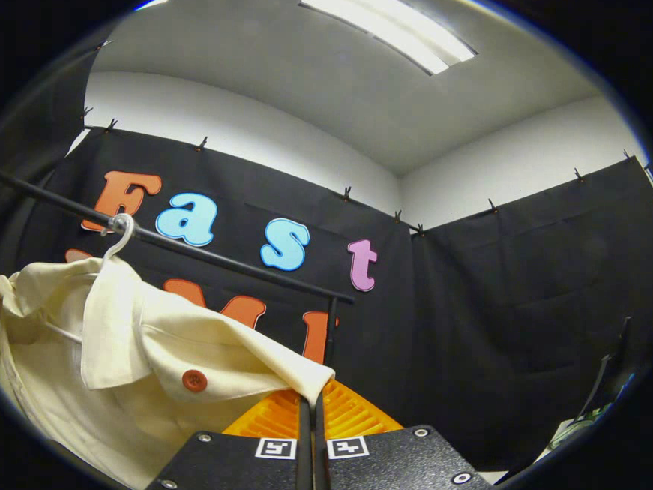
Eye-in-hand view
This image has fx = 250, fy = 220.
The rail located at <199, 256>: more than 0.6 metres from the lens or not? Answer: no
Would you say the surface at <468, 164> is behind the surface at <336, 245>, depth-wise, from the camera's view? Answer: yes
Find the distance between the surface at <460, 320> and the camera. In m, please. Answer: 1.11
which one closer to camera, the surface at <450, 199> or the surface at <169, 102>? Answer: surface at <169, 102>
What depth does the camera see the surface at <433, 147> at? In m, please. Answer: 2.26
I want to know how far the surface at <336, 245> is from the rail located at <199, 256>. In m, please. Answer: 0.89
